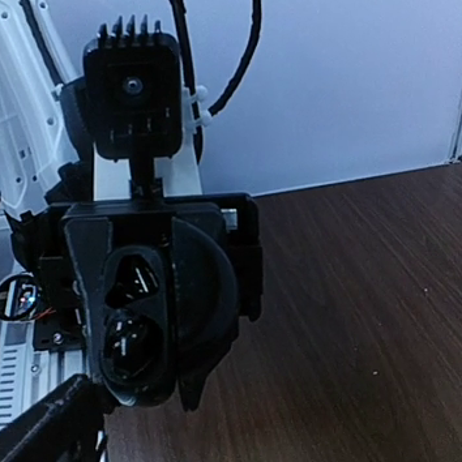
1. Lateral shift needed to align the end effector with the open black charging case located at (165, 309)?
32 millimeters to the left.
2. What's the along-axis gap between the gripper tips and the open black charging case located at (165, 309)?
22 millimeters.
